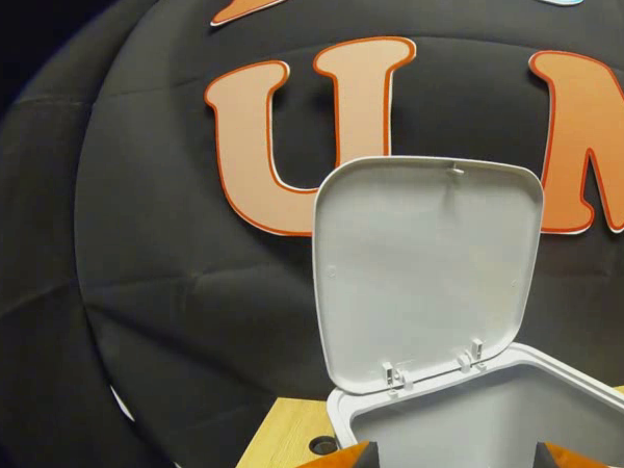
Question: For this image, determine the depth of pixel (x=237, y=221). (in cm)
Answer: ~51.0 cm

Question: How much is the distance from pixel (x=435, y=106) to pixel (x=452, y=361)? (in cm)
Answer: ~35.2 cm

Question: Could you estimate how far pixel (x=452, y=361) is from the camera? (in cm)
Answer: ~26.7 cm

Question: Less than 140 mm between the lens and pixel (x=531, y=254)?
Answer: Nope

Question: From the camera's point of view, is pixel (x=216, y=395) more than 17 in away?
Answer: Yep

